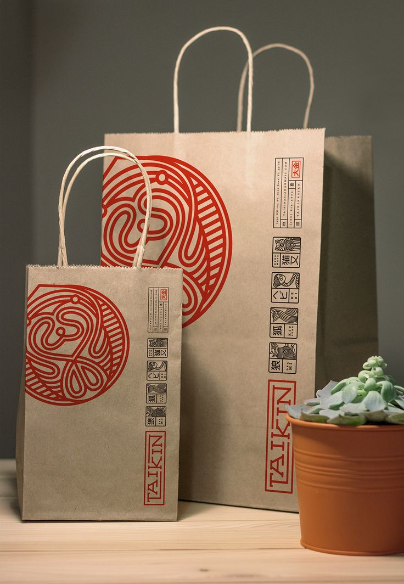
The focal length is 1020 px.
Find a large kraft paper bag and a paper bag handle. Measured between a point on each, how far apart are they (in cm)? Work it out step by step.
Large kraft paper bag: at (231, 291), depth ≈ 87.4 cm
Paper bag handle: at (66, 194), depth ≈ 86.0 cm
Offset in the image plane ≈ 16.2 cm
Depth offset = 87.4 - 86.0 = 1.4 cm
Total distance = sqrt(offset in the image plane^2 + depth offset^2) = sqrt(16.2^2 + 1.4^2) = 16.3 cm
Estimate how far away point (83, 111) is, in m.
1.038
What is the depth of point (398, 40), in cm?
101.9
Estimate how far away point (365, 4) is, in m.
1.021
